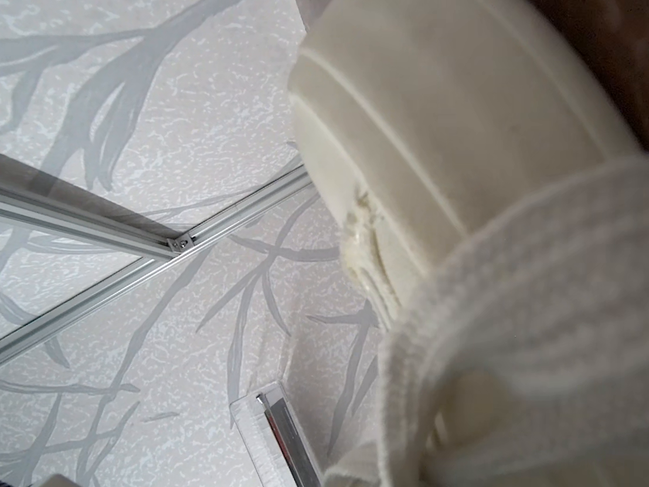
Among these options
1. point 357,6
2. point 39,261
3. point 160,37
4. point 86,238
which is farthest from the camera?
point 39,261

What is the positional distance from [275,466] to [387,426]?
67.2cm

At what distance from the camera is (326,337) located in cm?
79.0

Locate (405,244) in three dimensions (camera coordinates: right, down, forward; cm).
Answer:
(1.5, 0.0, 7.0)

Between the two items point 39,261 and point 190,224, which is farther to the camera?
point 190,224

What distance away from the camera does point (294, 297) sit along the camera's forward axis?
32.10 inches

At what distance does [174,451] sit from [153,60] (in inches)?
26.03

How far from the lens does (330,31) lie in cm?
8.8

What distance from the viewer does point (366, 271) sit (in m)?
0.09

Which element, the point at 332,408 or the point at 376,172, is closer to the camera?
the point at 376,172

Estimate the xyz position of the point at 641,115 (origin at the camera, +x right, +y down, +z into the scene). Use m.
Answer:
(0.051, -0.020, 0.057)

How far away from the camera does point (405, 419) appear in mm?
69

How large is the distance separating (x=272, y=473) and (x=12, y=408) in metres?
0.57

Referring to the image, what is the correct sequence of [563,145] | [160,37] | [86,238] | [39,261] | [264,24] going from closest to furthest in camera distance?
[563,145] < [160,37] < [264,24] < [86,238] < [39,261]

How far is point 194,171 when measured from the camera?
69.0cm

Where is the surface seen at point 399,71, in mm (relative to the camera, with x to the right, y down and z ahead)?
(14, -29, 73)

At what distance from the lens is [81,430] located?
0.86m

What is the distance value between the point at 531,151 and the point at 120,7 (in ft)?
1.49

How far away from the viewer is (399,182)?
6.9 centimetres

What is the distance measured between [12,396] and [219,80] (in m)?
0.76

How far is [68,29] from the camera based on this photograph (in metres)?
0.42

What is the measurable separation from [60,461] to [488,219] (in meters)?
1.04

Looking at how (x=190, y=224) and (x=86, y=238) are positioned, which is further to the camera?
(x=190, y=224)
